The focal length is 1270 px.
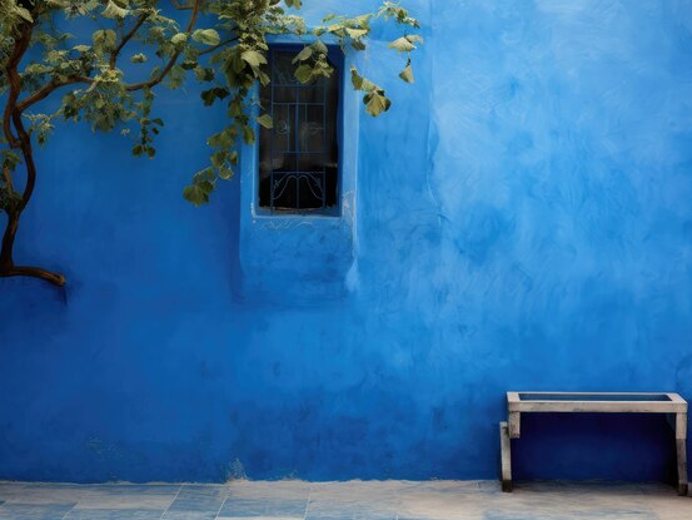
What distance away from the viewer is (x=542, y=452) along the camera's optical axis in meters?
8.23

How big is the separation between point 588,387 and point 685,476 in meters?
0.80

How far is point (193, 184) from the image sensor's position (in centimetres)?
776

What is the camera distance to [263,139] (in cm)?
821

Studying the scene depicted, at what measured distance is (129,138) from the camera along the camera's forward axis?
8.13 m

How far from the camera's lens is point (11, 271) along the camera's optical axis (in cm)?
788

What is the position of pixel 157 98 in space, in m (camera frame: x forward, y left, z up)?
(8.12, 1.21, 1.03)

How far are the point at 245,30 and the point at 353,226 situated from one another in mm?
1416

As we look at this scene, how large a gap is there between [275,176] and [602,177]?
209 centimetres

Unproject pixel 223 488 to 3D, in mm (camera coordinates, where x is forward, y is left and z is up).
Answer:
(8124, 786, -1459)

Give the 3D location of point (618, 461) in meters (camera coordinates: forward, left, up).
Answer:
(8.20, -1.76, -1.30)

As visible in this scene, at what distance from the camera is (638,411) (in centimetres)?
778

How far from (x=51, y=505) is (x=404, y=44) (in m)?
3.48

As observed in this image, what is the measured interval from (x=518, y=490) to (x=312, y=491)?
1.30 meters

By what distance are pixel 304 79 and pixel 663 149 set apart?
7.98 ft

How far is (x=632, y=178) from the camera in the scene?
319 inches

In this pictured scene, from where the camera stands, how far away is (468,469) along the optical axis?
324 inches

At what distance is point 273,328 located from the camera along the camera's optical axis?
322 inches
